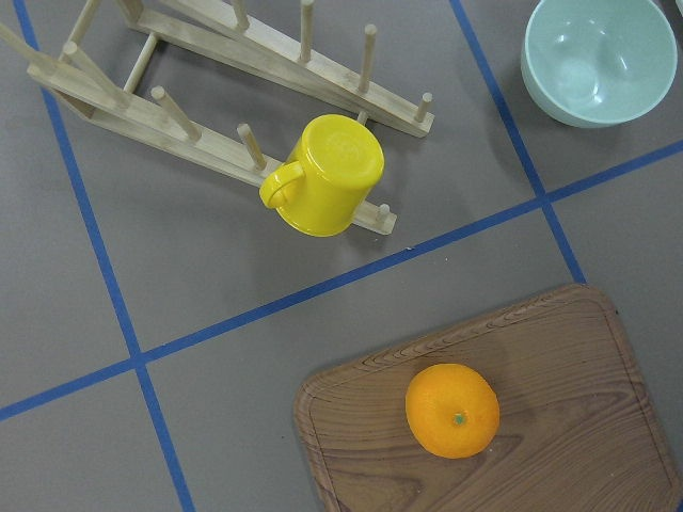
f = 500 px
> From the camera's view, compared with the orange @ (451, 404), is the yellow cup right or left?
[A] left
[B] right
A
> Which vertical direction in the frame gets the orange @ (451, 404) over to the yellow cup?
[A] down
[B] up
B
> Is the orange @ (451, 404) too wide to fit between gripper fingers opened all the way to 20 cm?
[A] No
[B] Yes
A
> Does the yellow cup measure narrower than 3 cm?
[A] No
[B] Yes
A
